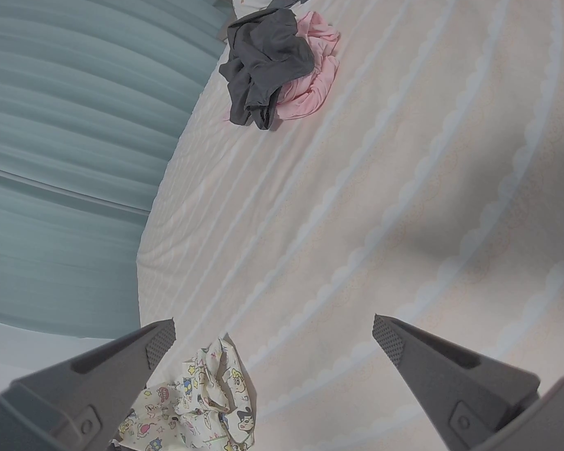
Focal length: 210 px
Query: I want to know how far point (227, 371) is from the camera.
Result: Point (227, 371) lies at roughly 30.8cm from the camera.
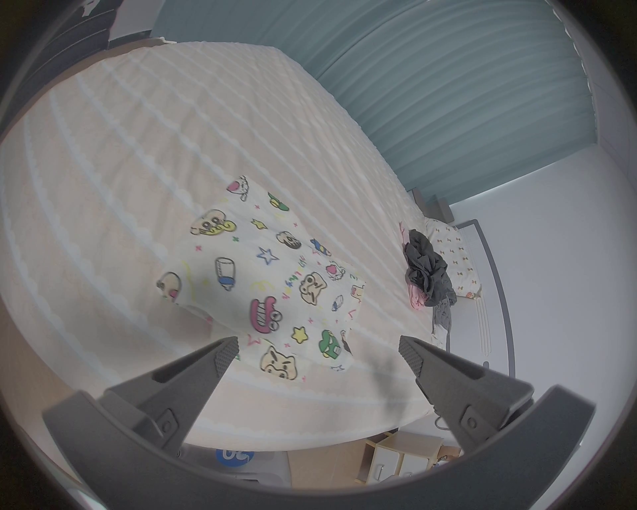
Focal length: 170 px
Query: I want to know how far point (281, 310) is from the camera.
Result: Point (281, 310) lies at roughly 20.6cm from the camera.
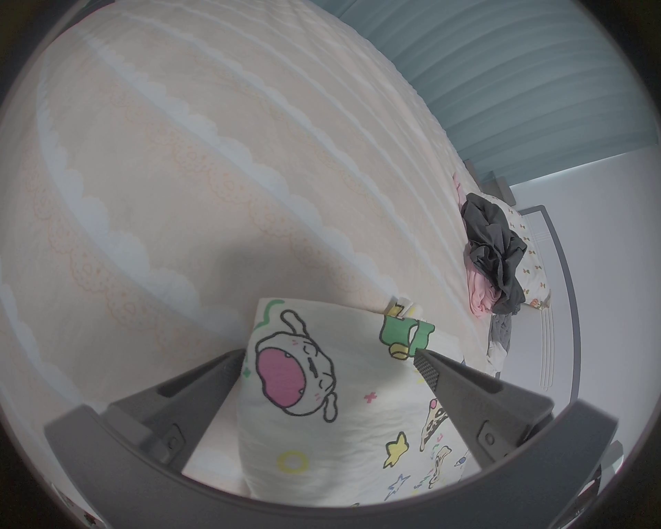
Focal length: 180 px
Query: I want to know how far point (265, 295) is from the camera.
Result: Point (265, 295) lies at roughly 8.6cm from the camera.
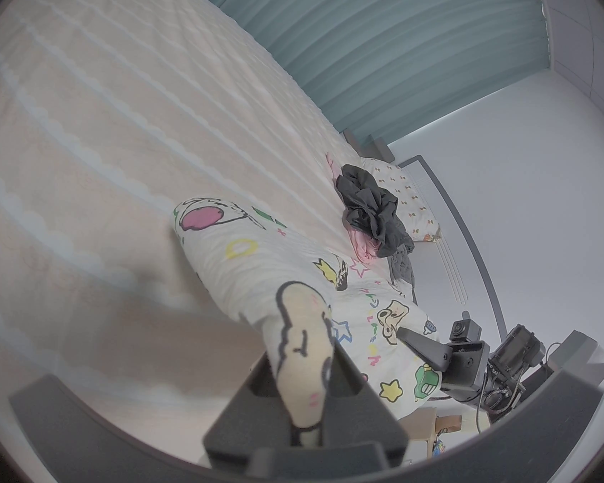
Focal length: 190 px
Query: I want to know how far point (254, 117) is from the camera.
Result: Point (254, 117) lies at roughly 33.5cm from the camera.
